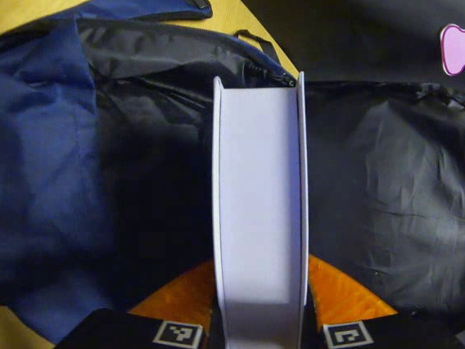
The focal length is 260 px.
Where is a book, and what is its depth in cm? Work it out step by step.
Pixel: (258, 212)
Edges: (213, 230), (308, 229)
Apparent size = sqrt((308 - 213)^2 + (230 - 229)^2) = 95 px
True size: about 3.9 cm
Depth = focal length * true size / apparent size = 260 * 3.9 / 95 = 10.7 cm
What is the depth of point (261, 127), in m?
0.109
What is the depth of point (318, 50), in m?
0.540
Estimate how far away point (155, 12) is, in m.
0.216
